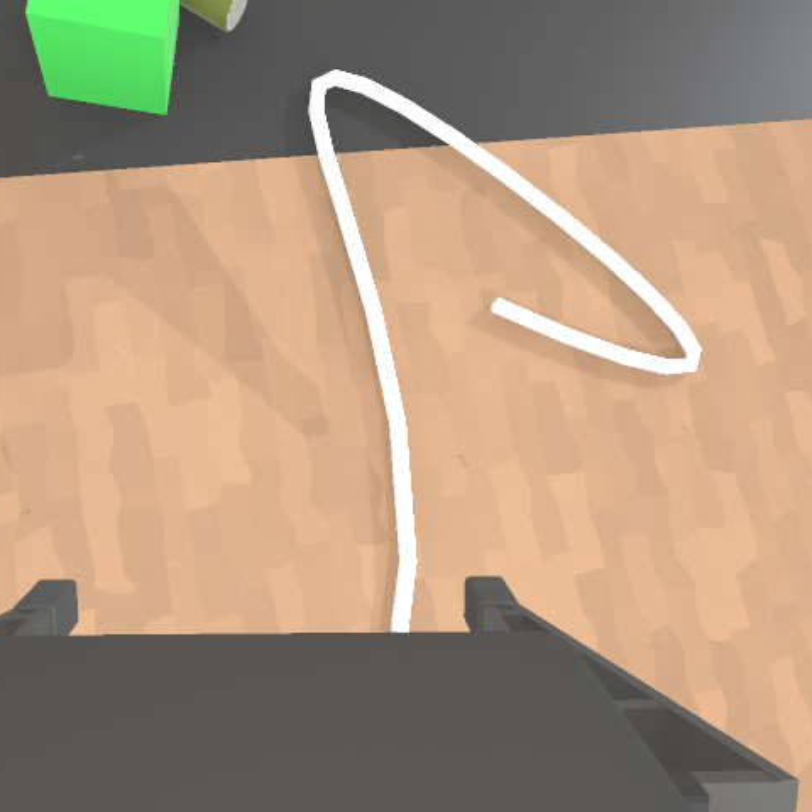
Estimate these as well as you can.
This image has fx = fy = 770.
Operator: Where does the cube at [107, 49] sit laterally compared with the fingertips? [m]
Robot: Left: 0.04 m.
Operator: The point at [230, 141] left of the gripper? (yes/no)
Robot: Yes.
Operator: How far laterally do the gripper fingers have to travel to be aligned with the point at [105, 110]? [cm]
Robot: Left: 5 cm.
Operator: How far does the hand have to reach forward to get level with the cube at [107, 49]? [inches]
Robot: Roughly 2 in.
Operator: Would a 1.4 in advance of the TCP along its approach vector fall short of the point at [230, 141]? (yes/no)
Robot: Yes.
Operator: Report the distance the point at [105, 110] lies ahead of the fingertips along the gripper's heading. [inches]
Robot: Roughly 3 in.
